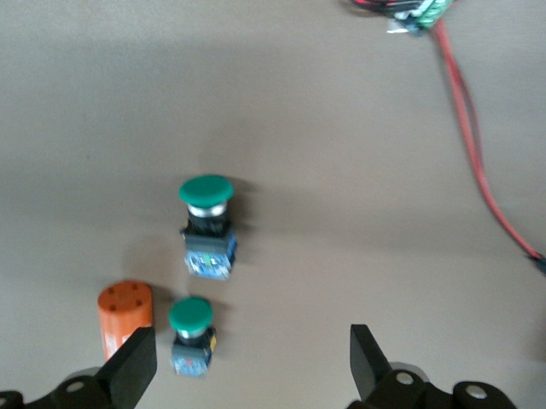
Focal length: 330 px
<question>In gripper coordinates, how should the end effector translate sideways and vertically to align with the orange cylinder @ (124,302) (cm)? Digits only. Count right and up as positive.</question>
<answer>-12.5, -3.3</answer>
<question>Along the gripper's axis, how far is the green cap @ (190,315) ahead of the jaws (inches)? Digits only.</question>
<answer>5.2</answer>
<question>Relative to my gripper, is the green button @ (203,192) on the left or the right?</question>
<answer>left</answer>
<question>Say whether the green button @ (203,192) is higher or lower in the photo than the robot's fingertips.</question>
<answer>higher</answer>
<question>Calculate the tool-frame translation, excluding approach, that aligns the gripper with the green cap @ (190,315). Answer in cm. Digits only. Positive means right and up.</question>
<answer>-6.7, -4.7</answer>
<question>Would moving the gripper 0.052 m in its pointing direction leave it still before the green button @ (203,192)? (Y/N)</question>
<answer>Y</answer>
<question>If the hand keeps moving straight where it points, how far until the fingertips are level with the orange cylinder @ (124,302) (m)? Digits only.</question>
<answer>0.126</answer>
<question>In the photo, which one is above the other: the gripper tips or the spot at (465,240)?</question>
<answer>the spot at (465,240)</answer>
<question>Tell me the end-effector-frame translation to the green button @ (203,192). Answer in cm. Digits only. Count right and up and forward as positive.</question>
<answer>-4.2, 6.7, 8.1</answer>
